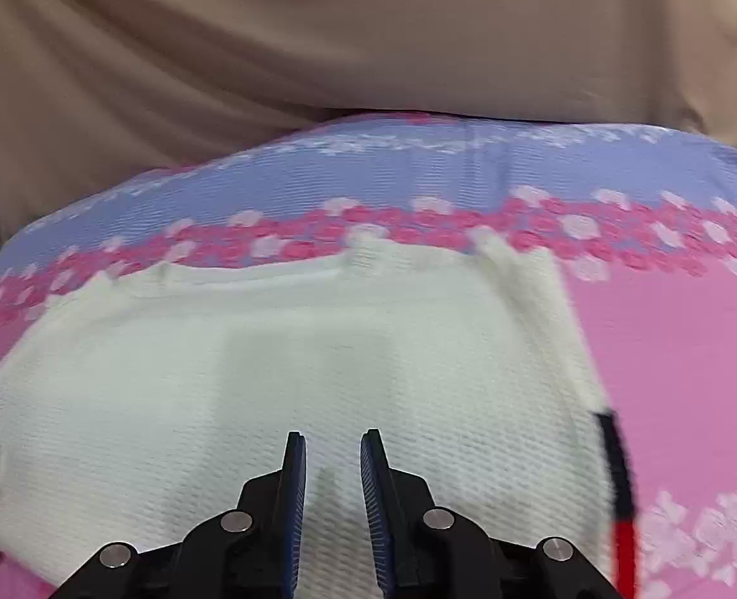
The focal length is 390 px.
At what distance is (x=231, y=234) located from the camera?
1.298 feet

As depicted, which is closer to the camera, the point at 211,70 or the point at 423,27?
the point at 423,27

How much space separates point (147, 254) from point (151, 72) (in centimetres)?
33.5

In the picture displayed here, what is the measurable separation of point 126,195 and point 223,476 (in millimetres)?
512

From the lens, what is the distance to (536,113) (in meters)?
0.484

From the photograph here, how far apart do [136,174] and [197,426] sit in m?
0.633

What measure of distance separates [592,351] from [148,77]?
2.209 feet

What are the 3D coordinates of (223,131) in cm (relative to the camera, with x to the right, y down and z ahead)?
(-23.1, -28.6, 58.7)

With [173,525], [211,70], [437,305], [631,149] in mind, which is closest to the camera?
[173,525]

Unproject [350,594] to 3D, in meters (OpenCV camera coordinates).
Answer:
(-0.004, 0.112, 0.122)

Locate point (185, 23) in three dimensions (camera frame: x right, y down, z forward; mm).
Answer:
(-234, -392, 406)

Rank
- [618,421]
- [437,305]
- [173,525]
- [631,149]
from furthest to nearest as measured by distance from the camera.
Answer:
[631,149]
[437,305]
[618,421]
[173,525]

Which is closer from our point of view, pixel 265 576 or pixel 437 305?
pixel 265 576

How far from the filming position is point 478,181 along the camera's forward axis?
39.6 centimetres

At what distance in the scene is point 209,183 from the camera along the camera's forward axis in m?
0.469

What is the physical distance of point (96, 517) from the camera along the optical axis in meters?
0.148

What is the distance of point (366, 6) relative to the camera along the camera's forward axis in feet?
1.303

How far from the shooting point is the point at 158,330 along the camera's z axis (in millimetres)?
254

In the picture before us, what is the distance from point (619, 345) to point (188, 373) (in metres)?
0.280

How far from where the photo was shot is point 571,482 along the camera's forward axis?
0.145m

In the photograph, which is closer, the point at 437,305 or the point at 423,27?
the point at 437,305

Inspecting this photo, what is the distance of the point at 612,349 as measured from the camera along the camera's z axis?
22.4 centimetres

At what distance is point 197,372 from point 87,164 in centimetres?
64.4
